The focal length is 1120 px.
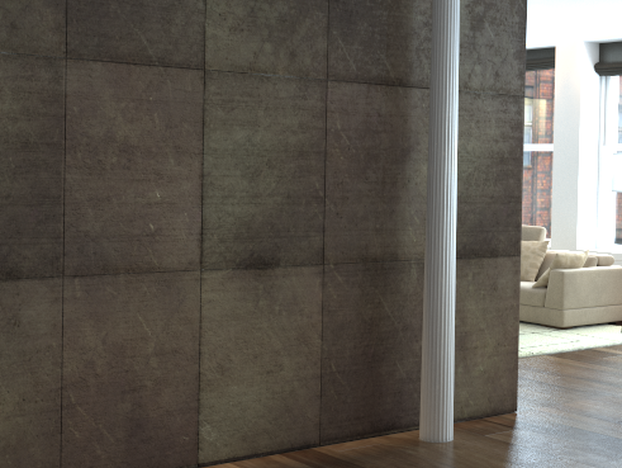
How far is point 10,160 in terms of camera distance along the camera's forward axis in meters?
5.14

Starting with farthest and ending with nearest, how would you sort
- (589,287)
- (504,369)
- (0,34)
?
(589,287)
(504,369)
(0,34)

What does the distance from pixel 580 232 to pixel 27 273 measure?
329 inches

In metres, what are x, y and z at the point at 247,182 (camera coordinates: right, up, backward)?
(-0.32, 0.27, -5.85)

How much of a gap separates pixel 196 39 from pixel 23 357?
1.73m

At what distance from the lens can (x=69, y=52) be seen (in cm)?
527

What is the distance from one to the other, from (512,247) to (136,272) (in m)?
2.56

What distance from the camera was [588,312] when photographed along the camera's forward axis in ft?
35.5

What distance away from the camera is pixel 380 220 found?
6.37 meters

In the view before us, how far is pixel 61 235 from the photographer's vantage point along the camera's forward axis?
530 centimetres

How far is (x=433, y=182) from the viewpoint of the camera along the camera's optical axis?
246 inches

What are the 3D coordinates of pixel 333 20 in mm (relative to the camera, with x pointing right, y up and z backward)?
(125, 1160, -6105)

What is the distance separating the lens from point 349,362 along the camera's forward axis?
6.30 metres

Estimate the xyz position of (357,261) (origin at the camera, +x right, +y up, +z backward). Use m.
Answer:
(0.26, -0.16, -6.30)

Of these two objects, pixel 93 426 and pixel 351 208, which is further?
pixel 351 208

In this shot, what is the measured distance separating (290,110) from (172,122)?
27.4 inches

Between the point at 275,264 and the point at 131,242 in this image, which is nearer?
the point at 131,242

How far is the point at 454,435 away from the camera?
6485mm

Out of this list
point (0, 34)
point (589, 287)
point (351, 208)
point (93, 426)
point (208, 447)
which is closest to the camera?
point (0, 34)

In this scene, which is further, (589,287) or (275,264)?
(589,287)

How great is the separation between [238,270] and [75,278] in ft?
2.88

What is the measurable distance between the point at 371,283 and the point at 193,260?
115 centimetres

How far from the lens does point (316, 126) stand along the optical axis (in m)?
6.08
